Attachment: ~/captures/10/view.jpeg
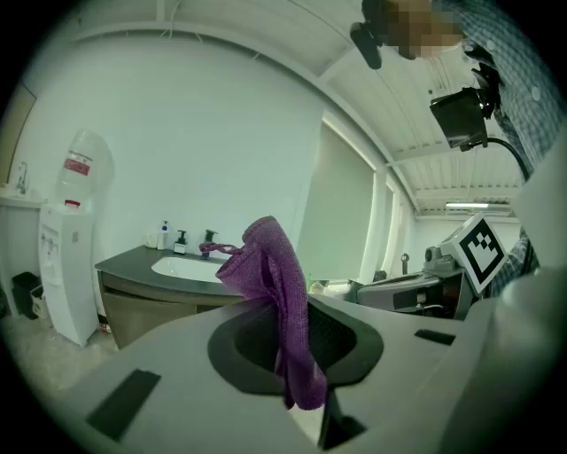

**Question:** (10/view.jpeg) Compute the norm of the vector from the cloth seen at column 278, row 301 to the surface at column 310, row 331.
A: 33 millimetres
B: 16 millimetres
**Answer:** A: 33 millimetres

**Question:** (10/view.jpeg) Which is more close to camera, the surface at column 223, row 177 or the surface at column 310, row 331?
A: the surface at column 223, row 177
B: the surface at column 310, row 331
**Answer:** B: the surface at column 310, row 331

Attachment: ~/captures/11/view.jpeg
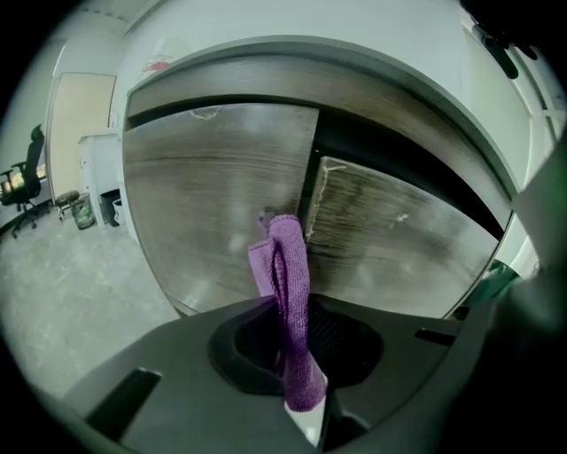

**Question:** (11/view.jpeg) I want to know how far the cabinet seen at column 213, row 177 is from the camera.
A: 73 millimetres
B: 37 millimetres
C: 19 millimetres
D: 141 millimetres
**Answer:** D: 141 millimetres

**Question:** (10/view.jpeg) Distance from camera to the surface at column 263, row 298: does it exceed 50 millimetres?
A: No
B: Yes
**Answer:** B: Yes

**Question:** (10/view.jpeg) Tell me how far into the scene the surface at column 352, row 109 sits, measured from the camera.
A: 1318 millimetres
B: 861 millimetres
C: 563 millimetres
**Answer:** A: 1318 millimetres

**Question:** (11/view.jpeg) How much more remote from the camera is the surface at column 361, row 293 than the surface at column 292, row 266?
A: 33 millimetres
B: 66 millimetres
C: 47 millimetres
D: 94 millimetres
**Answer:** A: 33 millimetres

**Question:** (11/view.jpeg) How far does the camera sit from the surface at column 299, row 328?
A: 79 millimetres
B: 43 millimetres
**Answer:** A: 79 millimetres

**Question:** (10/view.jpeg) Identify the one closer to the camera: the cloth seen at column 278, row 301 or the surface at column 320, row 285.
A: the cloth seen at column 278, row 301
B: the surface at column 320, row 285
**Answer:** A: the cloth seen at column 278, row 301

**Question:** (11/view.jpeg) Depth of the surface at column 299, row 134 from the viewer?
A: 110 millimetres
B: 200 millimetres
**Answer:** A: 110 millimetres

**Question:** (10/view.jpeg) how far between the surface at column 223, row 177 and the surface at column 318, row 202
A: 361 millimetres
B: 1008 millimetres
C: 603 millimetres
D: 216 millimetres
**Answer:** B: 1008 millimetres

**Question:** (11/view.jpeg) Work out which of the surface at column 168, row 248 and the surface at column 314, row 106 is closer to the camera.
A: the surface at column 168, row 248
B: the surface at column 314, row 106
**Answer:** B: the surface at column 314, row 106

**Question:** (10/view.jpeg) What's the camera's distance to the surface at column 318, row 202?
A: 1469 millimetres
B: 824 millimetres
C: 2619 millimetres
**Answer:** A: 1469 millimetres

